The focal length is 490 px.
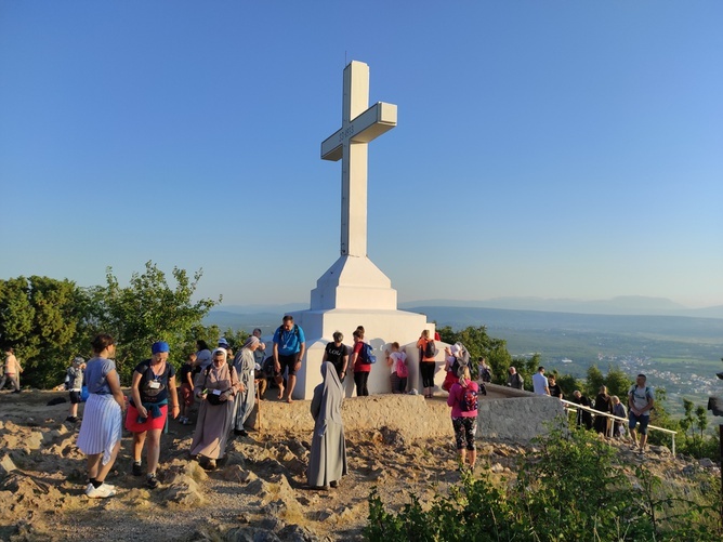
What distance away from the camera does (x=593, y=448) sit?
488 cm

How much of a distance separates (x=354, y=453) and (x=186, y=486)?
2469mm

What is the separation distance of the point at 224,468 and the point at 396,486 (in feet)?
6.46

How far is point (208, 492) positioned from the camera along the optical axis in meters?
4.94

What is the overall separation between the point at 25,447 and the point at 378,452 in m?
4.37

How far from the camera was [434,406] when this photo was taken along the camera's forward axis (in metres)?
8.25

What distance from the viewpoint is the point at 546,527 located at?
10.4 ft

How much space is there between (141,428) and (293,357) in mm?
2934

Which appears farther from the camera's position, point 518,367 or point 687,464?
point 518,367

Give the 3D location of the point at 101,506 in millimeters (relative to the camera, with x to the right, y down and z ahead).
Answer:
(-2296, 2081, 4332)

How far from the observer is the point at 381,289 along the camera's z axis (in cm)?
970

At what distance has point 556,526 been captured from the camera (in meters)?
3.10

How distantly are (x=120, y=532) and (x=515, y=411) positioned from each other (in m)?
6.78

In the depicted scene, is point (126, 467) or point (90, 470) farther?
point (126, 467)

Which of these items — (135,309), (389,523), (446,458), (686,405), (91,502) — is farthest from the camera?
(686,405)

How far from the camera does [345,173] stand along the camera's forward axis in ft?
33.0

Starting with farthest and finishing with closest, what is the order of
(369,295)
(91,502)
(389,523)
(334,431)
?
(369,295), (334,431), (91,502), (389,523)

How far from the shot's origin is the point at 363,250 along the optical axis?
32.7ft

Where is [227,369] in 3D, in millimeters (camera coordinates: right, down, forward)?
(-1615, 1190, 5933)

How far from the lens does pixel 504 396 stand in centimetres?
1010

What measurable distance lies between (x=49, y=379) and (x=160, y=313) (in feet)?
27.7

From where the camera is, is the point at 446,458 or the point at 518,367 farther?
the point at 518,367

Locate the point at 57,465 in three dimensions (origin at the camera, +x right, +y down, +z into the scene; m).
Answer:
(-3.41, 2.19, 5.51)
